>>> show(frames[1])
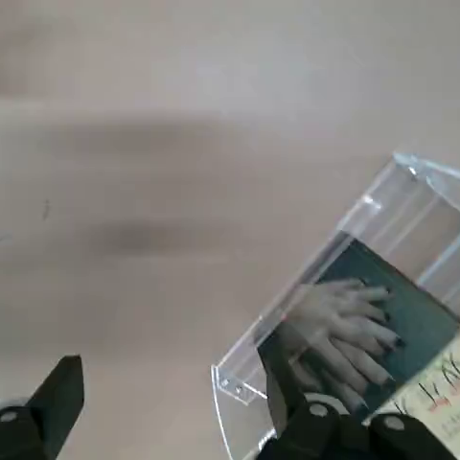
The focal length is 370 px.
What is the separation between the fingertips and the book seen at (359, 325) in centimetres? around 21.9 cm
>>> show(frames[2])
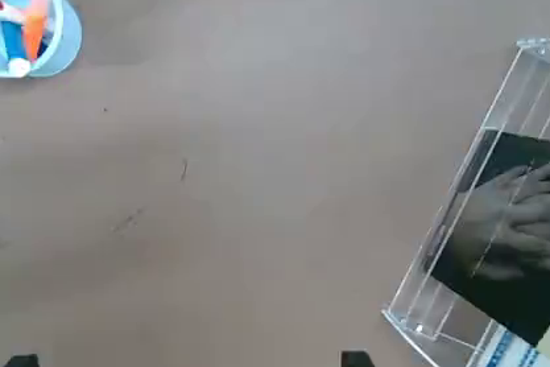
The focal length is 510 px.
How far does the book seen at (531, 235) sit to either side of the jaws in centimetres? right by 27.1 cm
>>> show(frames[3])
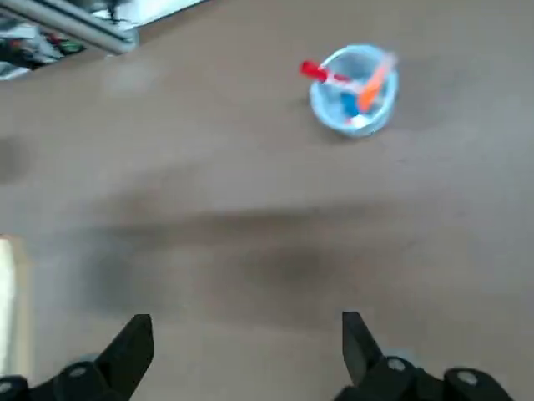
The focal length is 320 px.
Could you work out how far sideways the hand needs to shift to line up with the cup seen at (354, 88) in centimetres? right by 10.8 cm
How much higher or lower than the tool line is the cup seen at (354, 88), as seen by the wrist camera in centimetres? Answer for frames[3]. up by 16.0 cm
